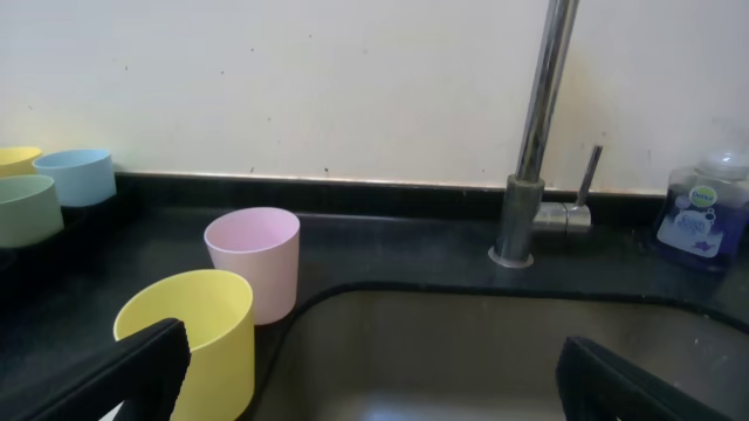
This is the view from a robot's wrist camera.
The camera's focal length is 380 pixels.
Drawing a vertical line through the faucet seen at (533, 139), how many of the pink cup seen at (253, 260) and the faucet seen at (533, 139) lie strictly to its right in the picture: none or one? Return JSON.
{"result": "none"}
If this picture were projected onto a translucent screen, which side would the pink cup seen at (253, 260) be on for someone watching from behind it: left or right? Return JSON.
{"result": "right"}
Which side of the faucet seen at (533, 139) is its near side to the gripper, right or left, as the camera sees it? Return JSON.
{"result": "left"}
